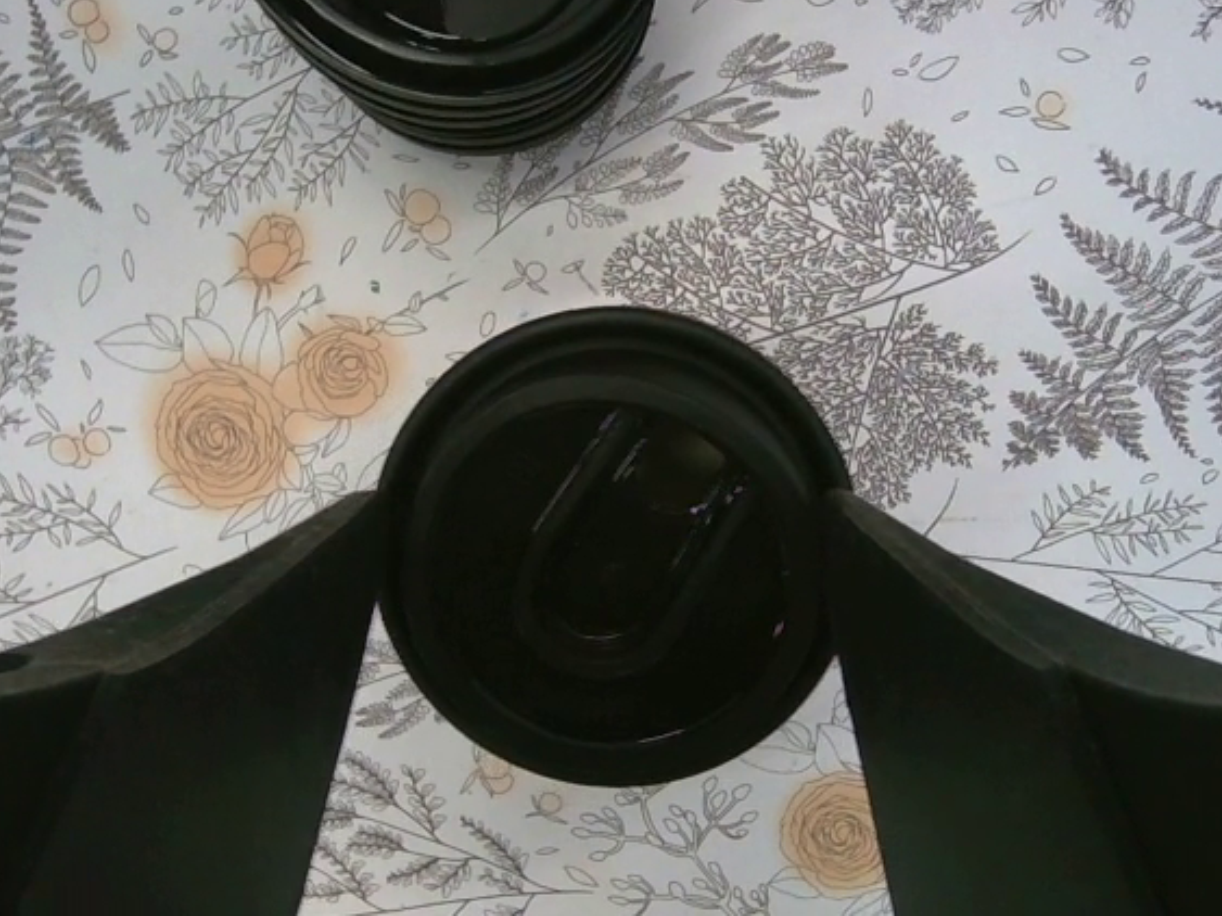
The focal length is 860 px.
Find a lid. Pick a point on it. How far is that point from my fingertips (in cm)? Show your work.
Where the fingertips would meet: at (600, 514), depth ≈ 14.9 cm
Lid: at (604, 482), depth ≈ 14.4 cm
Forward = object depth - fingertip depth = 14.4 - 14.9 = -0.5 cm
Right of the fingertips ≈ 0.1 cm
Down from the fingertips ≈ -0.6 cm
Total distance = √(forward² + right² + down²) = √((-0.5)² + 0.1² + (-0.6)²) = 0.8 cm
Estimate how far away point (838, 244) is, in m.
0.237
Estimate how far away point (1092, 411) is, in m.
0.239
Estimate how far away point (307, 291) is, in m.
0.243
